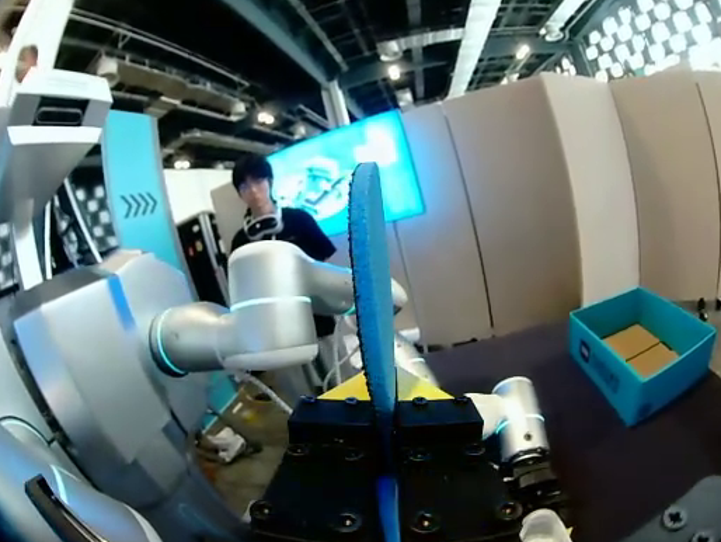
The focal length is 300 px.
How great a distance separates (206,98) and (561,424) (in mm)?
5004

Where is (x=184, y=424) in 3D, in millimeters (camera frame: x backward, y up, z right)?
(-432, -291, -339)

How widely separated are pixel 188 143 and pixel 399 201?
14.412ft

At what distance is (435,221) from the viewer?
1.96 metres

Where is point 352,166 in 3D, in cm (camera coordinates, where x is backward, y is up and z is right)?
(-170.2, 62.7, -5.3)

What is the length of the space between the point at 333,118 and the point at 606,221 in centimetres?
436.1

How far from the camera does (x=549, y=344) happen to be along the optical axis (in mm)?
794

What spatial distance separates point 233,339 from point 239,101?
4866mm

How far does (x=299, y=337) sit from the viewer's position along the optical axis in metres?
0.40

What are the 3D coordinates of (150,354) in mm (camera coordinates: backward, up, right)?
(-404, -147, -367)

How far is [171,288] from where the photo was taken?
1.609 ft

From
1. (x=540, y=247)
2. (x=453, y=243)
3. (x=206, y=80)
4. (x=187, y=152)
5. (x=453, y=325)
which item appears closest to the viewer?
(x=540, y=247)

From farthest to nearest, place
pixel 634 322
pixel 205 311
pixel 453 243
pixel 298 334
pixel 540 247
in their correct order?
pixel 453 243
pixel 540 247
pixel 634 322
pixel 205 311
pixel 298 334

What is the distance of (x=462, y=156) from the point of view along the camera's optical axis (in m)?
1.76

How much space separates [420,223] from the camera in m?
2.00

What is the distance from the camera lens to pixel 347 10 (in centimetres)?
301.6

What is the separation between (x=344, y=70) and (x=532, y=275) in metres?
4.63

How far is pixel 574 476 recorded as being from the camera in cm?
35.3

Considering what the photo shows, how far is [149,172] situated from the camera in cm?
199.2

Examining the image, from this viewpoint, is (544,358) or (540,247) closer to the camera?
(544,358)

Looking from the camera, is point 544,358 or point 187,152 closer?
point 544,358

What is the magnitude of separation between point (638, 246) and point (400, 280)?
1930 mm

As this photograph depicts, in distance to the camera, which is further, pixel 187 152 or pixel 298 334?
pixel 187 152
